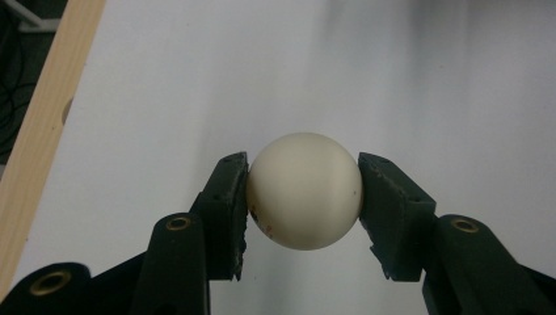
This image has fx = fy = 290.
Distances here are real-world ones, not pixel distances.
pixel x=479, y=66 ↔ pixel x=87, y=117 distance - 15.8 inches.
pixel of the white ball - x=304, y=192
pixel x=295, y=240 depth - 3.2 inches.
